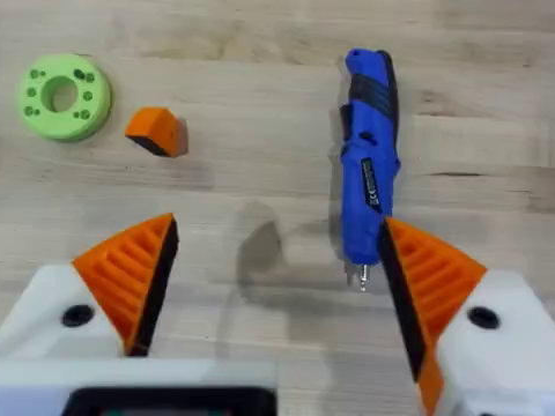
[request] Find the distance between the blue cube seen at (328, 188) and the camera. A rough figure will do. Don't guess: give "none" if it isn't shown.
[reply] none
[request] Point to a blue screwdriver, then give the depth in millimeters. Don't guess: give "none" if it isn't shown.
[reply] (368, 162), 381 millimeters
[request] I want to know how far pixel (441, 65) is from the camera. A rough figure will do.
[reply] 431 millimeters.
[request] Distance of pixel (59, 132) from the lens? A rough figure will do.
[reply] 410 millimeters.
